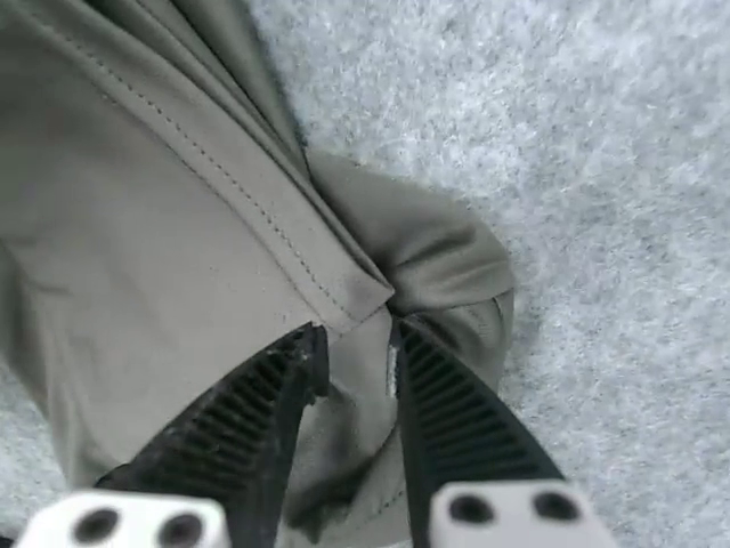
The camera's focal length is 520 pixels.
Q1. Ranking pixel (648, 63) and pixel (34, 254) by distance from the camera, which comes out farther?
A1. Pixel (34, 254).

Q2. Which has the lower depth value, pixel (665, 394) or pixel (594, 102)?
A2. Pixel (594, 102).

Q3. How far does pixel (485, 80) lie from the point of view of this shot (mm)? Spell it out.
A3. One hundred forty-two millimetres.

Q4. i need the depth for pixel (638, 161)
I need it in mm. Spell it out.
A4. One hundred fifty-one millimetres.

Q5. I want to know how far pixel (542, 296) is from the camera. I need it in mm. Spell it out.
A5. One hundred seventy-three millimetres.

Q6. Report the point-to-point distance between pixel (542, 296) and pixel (485, 80). I need it in mm. Spell it out.
A6. Seventy-three millimetres.

